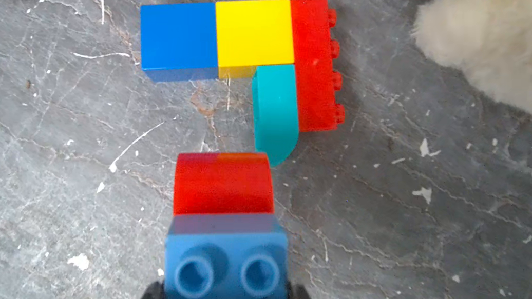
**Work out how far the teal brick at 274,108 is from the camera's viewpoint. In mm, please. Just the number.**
168

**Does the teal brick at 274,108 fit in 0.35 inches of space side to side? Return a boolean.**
False

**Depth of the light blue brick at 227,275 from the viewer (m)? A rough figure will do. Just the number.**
0.08

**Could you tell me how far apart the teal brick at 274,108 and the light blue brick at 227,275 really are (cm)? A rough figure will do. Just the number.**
10

